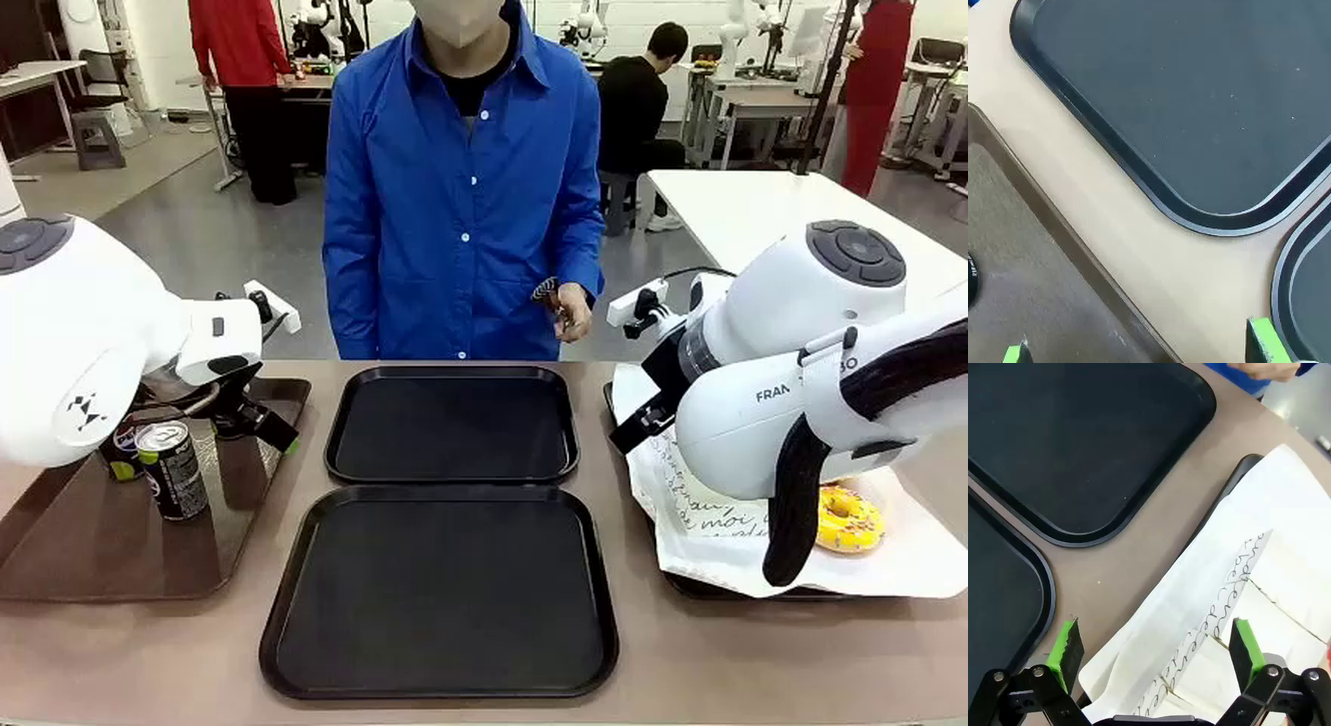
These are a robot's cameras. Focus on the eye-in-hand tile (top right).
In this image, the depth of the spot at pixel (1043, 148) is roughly 26.3 cm.
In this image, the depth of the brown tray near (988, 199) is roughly 25.7 cm.
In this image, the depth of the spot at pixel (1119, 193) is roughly 25.2 cm.
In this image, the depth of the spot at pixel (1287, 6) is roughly 27.0 cm.
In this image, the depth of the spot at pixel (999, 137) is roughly 25.5 cm.
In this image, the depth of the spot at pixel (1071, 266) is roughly 24.2 cm.
